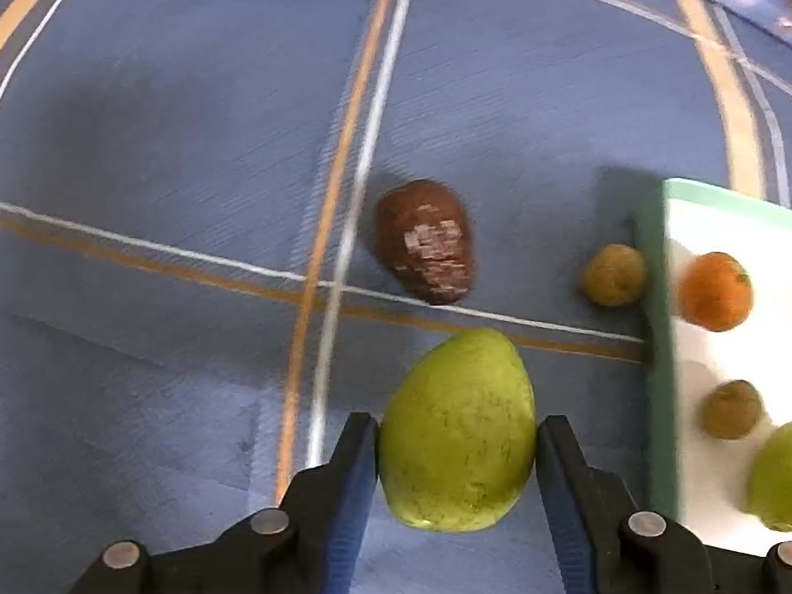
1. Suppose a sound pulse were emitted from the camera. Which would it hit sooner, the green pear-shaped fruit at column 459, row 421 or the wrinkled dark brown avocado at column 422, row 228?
the green pear-shaped fruit
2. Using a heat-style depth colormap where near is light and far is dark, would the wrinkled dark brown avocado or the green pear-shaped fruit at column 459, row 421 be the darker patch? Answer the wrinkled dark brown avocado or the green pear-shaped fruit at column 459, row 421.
the wrinkled dark brown avocado
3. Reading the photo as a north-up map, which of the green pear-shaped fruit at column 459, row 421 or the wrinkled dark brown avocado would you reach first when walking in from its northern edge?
the wrinkled dark brown avocado
